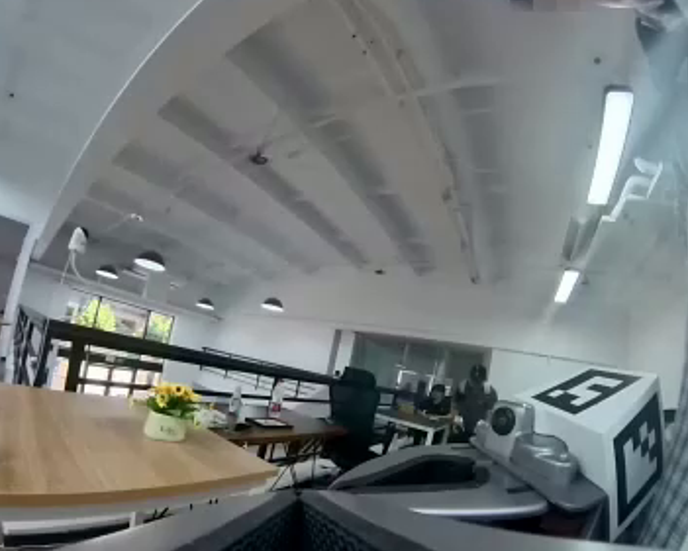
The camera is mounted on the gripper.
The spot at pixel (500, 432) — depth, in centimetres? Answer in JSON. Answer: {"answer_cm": 16.3}
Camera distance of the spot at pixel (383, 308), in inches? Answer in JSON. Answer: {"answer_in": 230.8}
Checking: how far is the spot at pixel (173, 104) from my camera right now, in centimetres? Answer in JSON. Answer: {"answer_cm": 298.5}
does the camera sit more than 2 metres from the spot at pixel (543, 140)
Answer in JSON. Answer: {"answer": true}
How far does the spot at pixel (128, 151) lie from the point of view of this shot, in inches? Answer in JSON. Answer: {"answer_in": 141.1}
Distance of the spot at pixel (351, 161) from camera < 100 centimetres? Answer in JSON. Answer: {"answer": false}
